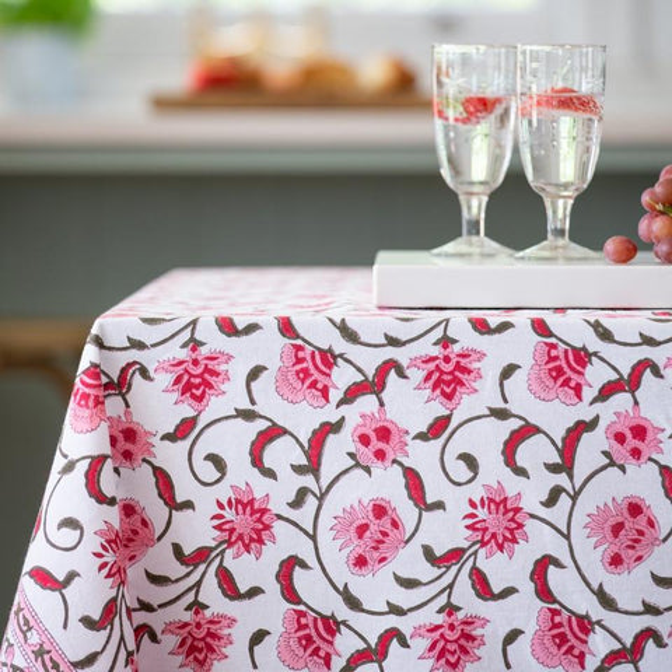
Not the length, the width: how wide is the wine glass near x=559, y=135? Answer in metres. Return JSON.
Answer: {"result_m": 0.06}
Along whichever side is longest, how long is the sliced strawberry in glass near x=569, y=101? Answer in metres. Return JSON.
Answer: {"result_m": 0.05}
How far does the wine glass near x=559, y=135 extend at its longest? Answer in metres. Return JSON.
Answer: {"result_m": 0.17}
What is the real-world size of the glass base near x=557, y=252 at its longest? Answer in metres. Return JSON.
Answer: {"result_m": 0.07}
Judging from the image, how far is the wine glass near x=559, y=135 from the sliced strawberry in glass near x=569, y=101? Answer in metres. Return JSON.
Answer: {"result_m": 0.03}
